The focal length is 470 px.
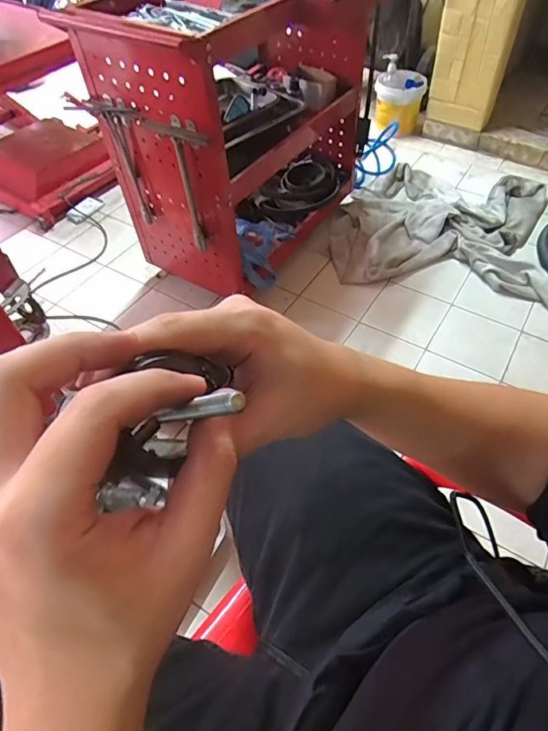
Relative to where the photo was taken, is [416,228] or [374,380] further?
[416,228]

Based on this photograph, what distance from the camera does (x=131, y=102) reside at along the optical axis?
1017 millimetres

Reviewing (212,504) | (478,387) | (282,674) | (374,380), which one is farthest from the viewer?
(282,674)

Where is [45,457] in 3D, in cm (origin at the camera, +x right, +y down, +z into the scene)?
(-6.4, 2.6, 13.6)

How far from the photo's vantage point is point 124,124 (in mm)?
1071

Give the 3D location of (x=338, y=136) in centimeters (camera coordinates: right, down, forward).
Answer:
(22.2, -78.6, 156.9)

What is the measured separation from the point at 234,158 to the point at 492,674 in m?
1.168

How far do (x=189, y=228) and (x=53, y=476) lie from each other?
118.3 cm

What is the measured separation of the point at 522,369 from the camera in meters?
1.252

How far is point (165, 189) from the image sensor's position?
1173mm

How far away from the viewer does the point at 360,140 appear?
57.84 inches

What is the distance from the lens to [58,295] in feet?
4.996

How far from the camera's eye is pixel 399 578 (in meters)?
0.410

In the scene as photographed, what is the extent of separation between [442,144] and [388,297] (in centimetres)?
113.2

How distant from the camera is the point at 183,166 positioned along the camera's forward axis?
103.9 cm

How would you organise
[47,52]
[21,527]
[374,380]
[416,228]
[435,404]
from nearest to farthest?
1. [21,527]
2. [374,380]
3. [435,404]
4. [47,52]
5. [416,228]

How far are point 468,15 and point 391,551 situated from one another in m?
2.162

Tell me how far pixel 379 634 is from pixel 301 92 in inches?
56.88

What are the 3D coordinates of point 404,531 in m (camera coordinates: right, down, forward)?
(0.116, 0.148, 0.423)

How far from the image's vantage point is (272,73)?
1.464 m

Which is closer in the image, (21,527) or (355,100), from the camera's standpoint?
(21,527)

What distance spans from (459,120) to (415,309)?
3.810 feet

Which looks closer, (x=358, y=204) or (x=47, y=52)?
(x=47, y=52)
